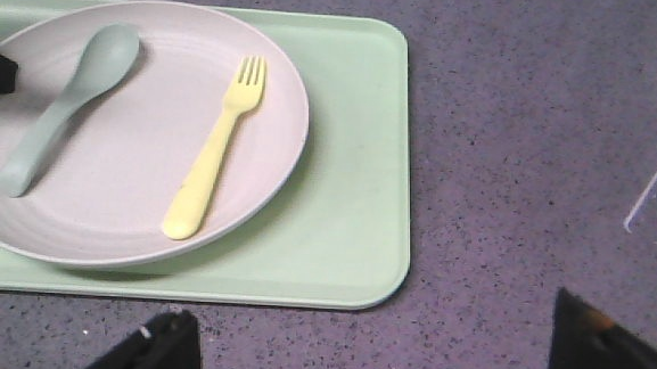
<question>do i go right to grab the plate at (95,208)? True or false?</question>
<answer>False</answer>
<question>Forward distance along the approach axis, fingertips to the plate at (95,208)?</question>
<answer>~222 mm</answer>
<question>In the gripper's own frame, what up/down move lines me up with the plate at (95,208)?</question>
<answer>Down 58 mm</answer>
